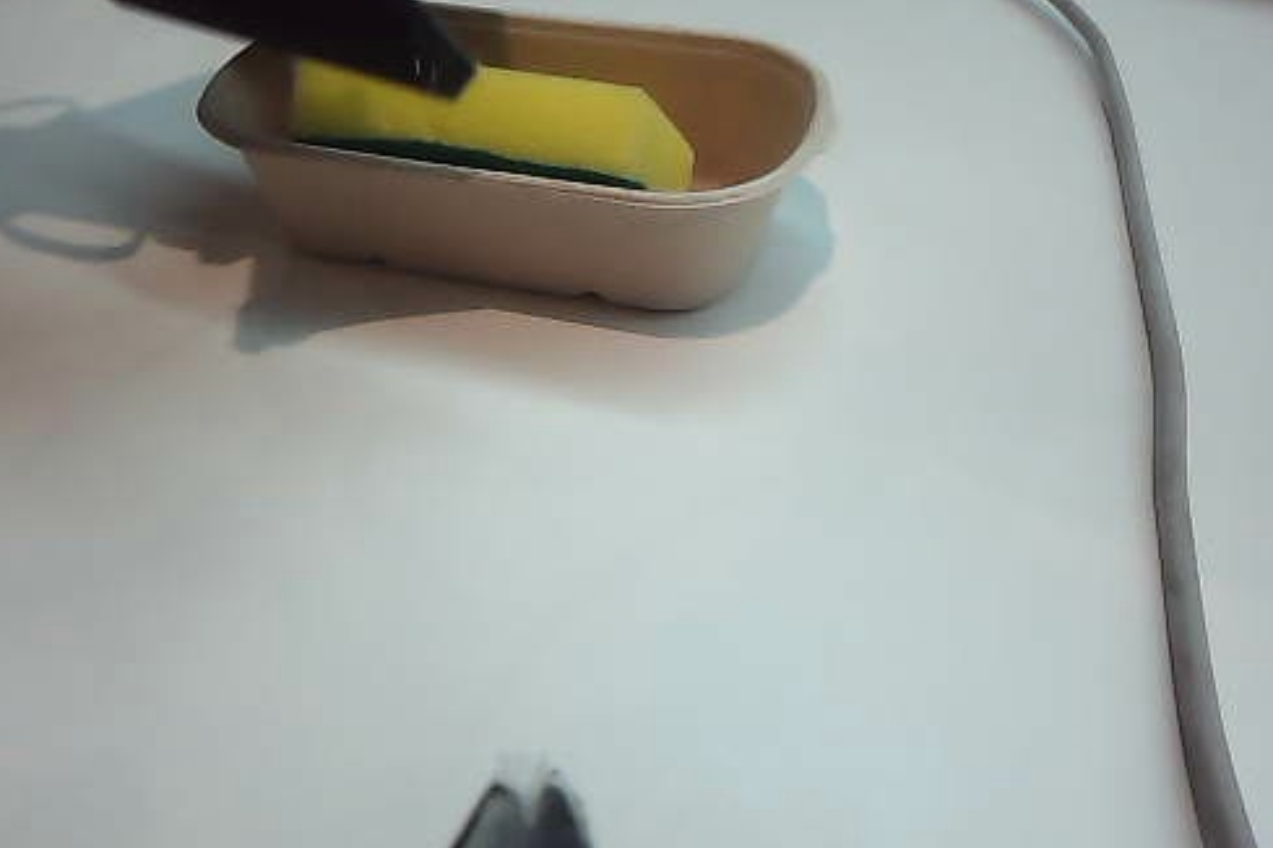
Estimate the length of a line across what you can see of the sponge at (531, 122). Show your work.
Actual size ~ 11.7 cm
Edge pixels: (296, 91), (688, 144)
Apparent size = sqrt((688 - 296)**2 + (144 - 91)**2) = 396 px
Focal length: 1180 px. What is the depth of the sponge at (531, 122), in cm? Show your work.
Distance from the camera = focal length * actual size / apparent size = 1180 * 11.7 / 396 = 34.9 cm
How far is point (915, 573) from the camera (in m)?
0.273
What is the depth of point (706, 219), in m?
0.328
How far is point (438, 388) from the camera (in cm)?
32.7
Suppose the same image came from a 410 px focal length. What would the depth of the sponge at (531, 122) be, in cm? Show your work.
Distance from the camera = focal length * actual size / apparent size = 410 * 11.7 / 396 = 12.1 cm
